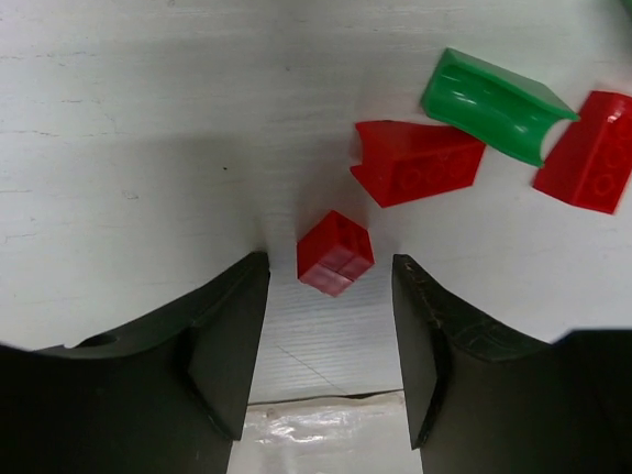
**Question:** Where, left or right, would the green curved lego near x=495, y=106 be in a left-right mirrored copy of the picture?
**Answer:** left

**Question:** If the small red cube lego near x=335, y=252 and the green curved lego near x=495, y=106 swapped places, which way would the green curved lego near x=495, y=106 have to move across the image, right or left?
**Answer:** left

